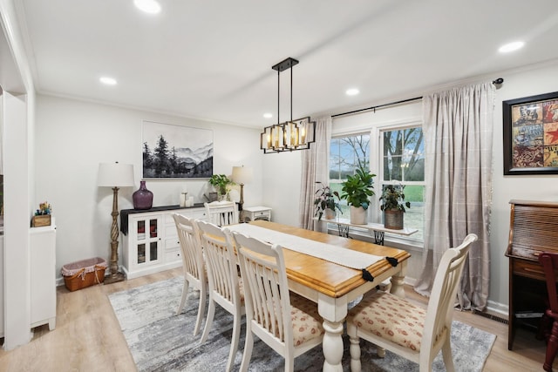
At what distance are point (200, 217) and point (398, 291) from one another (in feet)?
9.61

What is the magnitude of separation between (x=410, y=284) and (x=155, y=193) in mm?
3800

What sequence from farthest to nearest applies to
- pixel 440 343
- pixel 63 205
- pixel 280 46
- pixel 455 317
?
pixel 63 205
pixel 455 317
pixel 280 46
pixel 440 343

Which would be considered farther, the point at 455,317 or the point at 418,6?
the point at 455,317

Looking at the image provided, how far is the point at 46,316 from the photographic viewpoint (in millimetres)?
2271

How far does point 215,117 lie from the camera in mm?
4344

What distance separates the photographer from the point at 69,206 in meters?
3.28

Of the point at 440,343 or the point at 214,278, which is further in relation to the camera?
the point at 214,278

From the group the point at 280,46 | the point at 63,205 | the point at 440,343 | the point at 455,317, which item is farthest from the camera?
the point at 63,205

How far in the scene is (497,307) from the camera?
2545mm

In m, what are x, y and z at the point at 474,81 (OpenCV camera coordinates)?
(2.01, -1.07, 2.62)

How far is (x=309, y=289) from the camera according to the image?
156cm

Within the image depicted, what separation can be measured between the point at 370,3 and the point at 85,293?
13.0ft

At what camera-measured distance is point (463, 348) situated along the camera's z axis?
204 centimetres

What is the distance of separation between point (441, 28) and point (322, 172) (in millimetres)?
2439

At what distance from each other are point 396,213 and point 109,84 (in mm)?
3604

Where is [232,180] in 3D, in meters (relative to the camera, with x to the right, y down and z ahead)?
(-0.84, -0.09, 4.61)

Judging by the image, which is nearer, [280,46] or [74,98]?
[280,46]

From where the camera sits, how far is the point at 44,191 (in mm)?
3139

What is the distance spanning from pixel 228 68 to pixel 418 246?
296cm

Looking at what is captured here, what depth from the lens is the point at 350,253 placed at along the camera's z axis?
80.9 inches

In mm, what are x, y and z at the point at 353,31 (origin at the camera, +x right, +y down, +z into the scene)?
(529, -1094, 1808)

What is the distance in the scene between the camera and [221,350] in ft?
6.60
